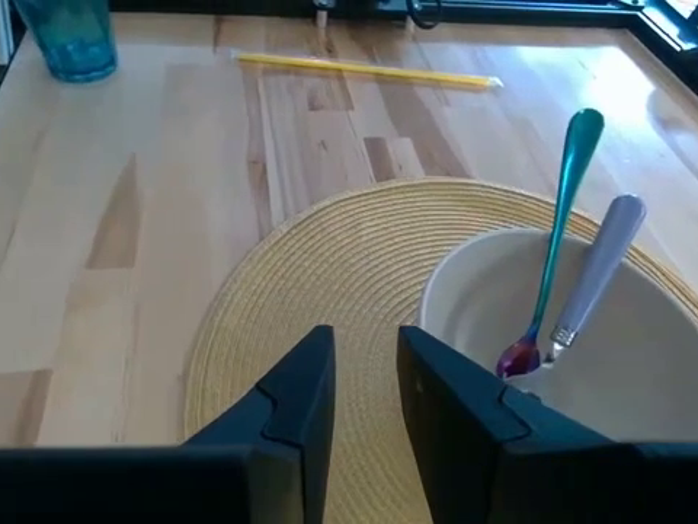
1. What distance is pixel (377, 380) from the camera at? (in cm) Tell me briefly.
The estimated depth of pixel (377, 380) from the camera is 28.0 cm.
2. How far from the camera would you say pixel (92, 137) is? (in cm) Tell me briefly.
In camera coordinates, pixel (92, 137) has a depth of 38.0 cm.
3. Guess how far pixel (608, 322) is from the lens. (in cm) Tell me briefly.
The estimated depth of pixel (608, 322) from the camera is 27.0 cm.
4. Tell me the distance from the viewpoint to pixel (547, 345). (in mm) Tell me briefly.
Pixel (547, 345) has a depth from the camera of 272 mm.
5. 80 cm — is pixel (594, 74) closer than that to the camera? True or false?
true
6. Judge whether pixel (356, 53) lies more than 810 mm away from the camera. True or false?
false
